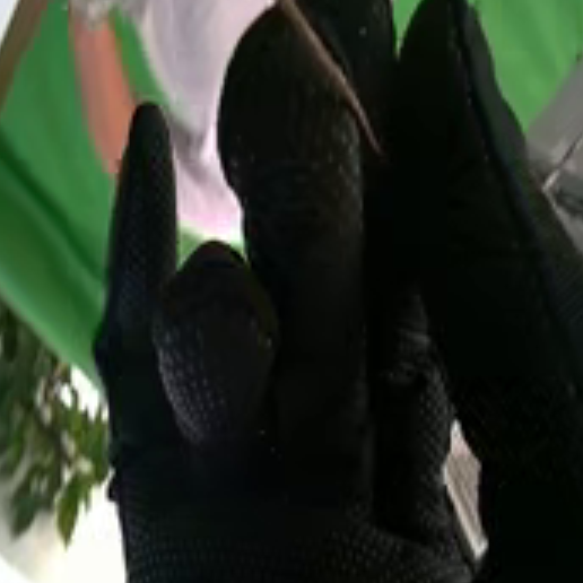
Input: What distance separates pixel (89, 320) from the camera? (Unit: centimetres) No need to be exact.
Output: 119 centimetres or so.
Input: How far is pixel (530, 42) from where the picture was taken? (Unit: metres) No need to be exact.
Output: 0.99 metres or so.
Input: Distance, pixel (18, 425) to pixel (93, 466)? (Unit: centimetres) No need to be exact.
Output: 48 centimetres
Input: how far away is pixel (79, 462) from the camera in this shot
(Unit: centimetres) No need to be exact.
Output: Its depth is about 260 centimetres.
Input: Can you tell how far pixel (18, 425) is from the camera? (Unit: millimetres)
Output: Pixel (18, 425) sits about 2376 millimetres away.
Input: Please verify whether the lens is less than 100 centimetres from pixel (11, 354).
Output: Nope
